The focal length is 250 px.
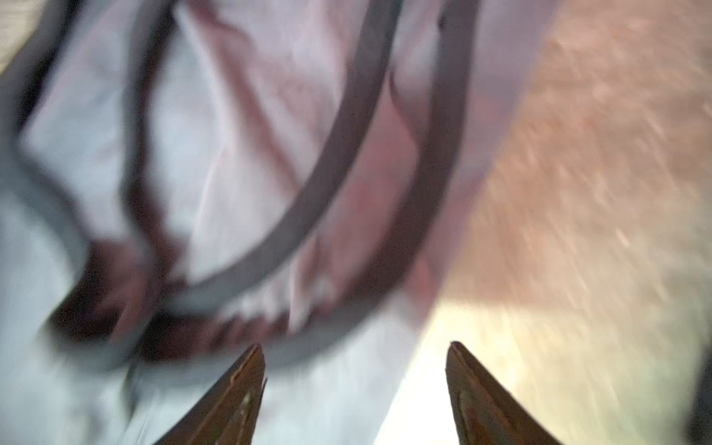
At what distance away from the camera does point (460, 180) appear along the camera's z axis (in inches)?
4.65

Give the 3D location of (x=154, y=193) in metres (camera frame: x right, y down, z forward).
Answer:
(-0.097, -0.011, 0.123)

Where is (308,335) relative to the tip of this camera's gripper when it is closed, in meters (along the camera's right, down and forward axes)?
(-0.021, 0.005, 0.031)

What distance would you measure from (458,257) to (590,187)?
0.219ft

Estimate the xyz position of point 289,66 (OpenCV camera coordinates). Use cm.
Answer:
(-2.9, -6.6, 11.8)

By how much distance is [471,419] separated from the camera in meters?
0.079

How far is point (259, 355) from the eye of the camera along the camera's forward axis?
93mm

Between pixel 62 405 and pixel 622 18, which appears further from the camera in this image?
pixel 62 405

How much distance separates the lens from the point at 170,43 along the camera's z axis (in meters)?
0.120

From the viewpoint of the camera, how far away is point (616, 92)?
112 millimetres

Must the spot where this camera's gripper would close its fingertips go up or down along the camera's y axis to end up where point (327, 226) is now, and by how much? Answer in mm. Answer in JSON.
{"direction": "up", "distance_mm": 46}

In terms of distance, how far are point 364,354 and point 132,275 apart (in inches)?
4.81

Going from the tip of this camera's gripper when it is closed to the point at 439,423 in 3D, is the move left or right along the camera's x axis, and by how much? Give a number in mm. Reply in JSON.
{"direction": "right", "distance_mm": 44}

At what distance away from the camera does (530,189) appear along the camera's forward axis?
117 mm

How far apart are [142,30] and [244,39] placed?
5.2 centimetres

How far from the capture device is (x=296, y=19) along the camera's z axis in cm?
11.7

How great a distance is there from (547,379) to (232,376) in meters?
0.141

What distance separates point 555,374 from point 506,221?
0.073 m

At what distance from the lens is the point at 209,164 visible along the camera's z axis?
121 millimetres

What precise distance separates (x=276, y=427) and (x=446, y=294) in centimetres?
10.8

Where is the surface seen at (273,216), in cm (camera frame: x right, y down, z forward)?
(-3.8, 0.0, 12.2)

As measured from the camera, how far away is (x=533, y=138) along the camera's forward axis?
11.5cm

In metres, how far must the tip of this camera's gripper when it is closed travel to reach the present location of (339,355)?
0.034
